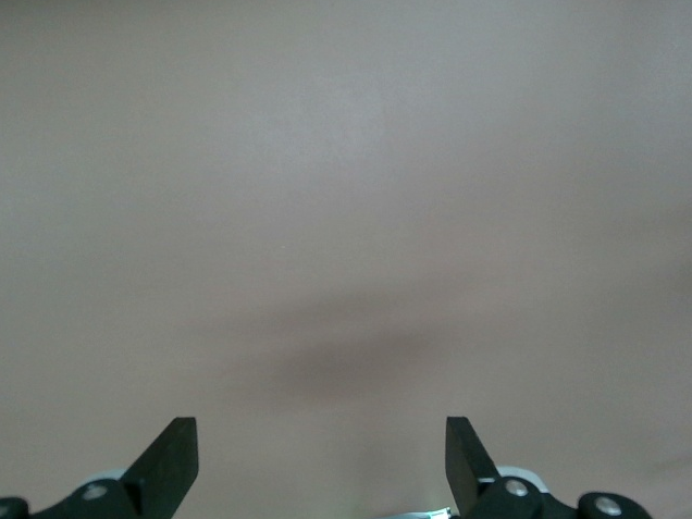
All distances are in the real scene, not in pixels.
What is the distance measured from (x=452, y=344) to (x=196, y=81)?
20.41 inches

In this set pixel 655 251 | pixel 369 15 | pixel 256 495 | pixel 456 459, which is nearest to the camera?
pixel 456 459

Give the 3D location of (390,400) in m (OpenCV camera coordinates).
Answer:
(0.068, 0.217, 0.642)

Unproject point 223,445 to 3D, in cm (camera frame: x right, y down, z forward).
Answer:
(-19.0, 28.9, 64.8)

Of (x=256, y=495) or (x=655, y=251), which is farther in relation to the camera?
(x=256, y=495)

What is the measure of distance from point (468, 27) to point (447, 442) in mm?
575

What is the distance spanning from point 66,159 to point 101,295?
0.639 ft

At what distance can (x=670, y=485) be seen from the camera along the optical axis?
672 mm

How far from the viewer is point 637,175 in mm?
597

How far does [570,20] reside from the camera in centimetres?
56.5

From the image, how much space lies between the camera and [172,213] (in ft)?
1.951

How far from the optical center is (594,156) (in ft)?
1.941

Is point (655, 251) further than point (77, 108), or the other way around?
point (655, 251)

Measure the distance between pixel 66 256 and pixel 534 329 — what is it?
2.272 feet

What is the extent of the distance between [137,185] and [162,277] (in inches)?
5.27

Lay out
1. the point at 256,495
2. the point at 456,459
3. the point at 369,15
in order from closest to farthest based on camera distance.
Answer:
the point at 456,459, the point at 369,15, the point at 256,495

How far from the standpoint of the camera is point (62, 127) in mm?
575

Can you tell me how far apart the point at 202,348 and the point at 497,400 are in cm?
45.6

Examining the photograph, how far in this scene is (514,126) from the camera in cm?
58.4

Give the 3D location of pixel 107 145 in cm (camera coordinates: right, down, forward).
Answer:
(-32.8, -15.7, 57.9)

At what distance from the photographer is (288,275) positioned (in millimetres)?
610

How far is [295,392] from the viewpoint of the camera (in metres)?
0.637
